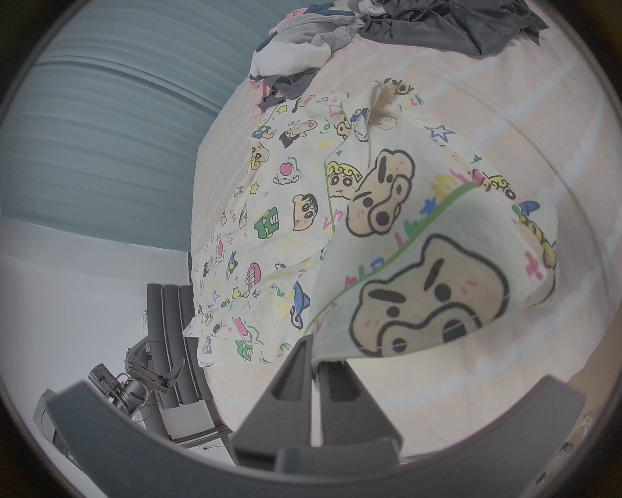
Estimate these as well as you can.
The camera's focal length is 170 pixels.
what is distance of the spot at (327, 127) to the camera
Answer in a sentence.
The depth is 17.9 centimeters.
the spot at (242, 233) vs the spot at (337, 195), which is further away
Answer in a sentence.
The farther one is the spot at (242, 233).
Check whether the distance from the camera to the spot at (247, 266) is below 10 centimeters. True or false?
False.
Looking at this photo, what's the depth of the spot at (172, 181)? Answer in a sentence.
The spot at (172, 181) sits about 119.5 centimeters away.
